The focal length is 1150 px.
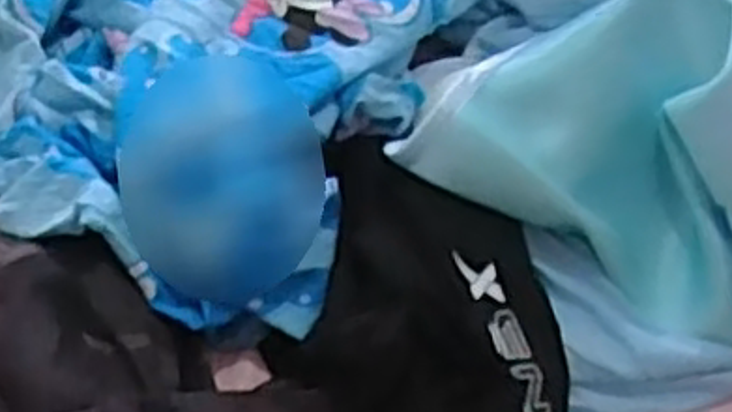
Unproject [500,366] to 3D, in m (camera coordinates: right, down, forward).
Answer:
(0.092, 0.109, 0.811)

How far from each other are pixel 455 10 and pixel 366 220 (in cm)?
24.3

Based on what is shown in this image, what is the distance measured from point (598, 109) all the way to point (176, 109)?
340 millimetres

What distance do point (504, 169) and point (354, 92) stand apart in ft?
0.416

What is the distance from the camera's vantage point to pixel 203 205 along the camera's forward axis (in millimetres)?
783

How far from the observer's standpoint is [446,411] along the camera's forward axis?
2.648 ft

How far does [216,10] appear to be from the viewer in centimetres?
94.2

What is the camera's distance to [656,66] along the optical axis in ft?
3.114

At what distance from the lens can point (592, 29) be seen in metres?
0.924

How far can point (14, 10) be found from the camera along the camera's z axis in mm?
954

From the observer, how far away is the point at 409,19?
936 mm

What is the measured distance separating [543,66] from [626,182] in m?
0.114

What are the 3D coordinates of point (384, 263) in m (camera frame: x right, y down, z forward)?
(0.013, 0.040, 0.835)

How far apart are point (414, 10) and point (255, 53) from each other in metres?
0.143

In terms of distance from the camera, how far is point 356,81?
883 mm

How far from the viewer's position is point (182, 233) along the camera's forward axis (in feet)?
2.565

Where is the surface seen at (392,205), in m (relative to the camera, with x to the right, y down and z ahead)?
(0.019, -0.001, 0.849)

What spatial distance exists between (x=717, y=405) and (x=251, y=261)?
365mm
